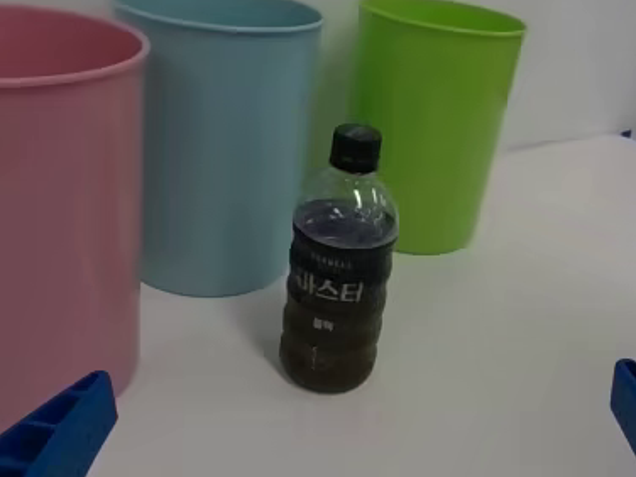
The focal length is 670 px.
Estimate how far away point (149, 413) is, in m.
0.423
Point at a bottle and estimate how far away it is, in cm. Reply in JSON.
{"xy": [339, 266], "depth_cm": 41.2}
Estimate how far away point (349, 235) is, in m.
0.409
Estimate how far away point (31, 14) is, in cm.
42.5
